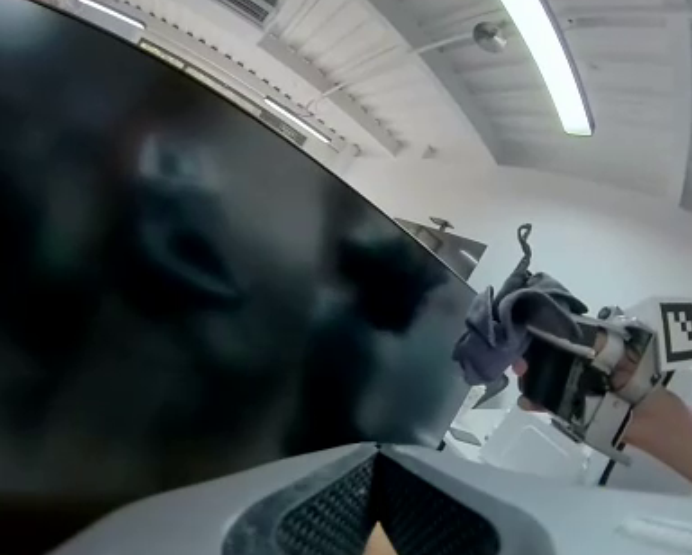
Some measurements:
**Question:** Check the photo: how much farther is the spot at pixel (566, 119) than the cloth near (492, 332)? No need to be exact.
**Answer:** about 1.0 m

**Question:** i need the depth for the spot at pixel (433, 208)
No need to be exact.
**Answer:** about 3.0 m

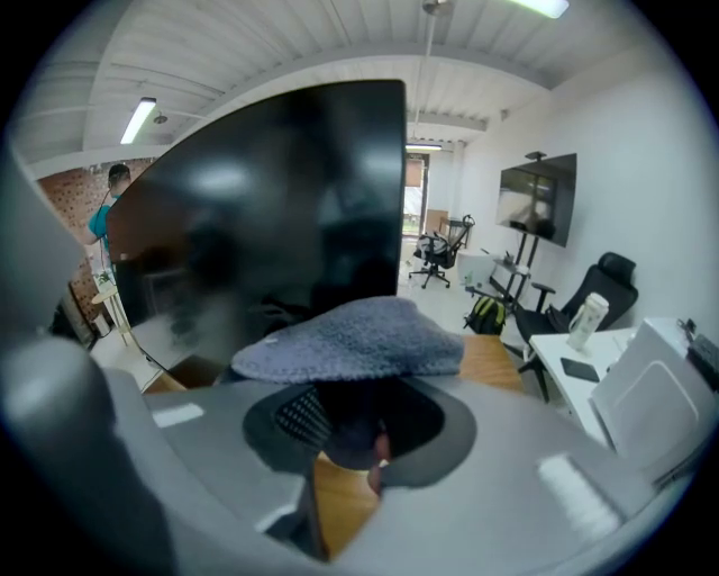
**Question:** i need the depth for the spot at pixel (453, 246)
No need to be exact.
**Answer:** about 2.0 m

